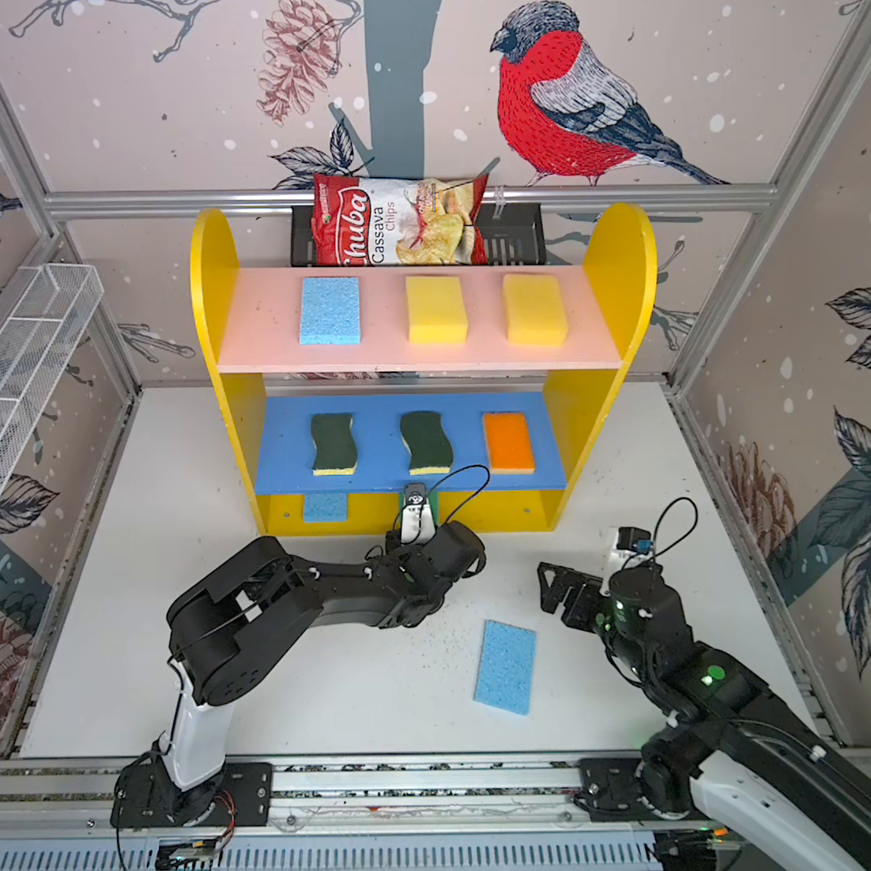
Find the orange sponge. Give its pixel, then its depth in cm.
(509, 438), 93.3 cm
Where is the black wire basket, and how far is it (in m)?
(517, 237), 0.956 m
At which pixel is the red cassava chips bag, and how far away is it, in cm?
(358, 221), 89.0 cm
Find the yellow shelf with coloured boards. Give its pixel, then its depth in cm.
(341, 392), 125.5 cm
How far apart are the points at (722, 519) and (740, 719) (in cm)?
57.3
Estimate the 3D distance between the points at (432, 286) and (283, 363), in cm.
21.9
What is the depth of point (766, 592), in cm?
97.6
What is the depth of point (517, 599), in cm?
92.8
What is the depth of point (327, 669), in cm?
85.7
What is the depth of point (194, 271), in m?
0.630
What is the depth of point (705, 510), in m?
1.028
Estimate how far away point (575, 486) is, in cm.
90.0
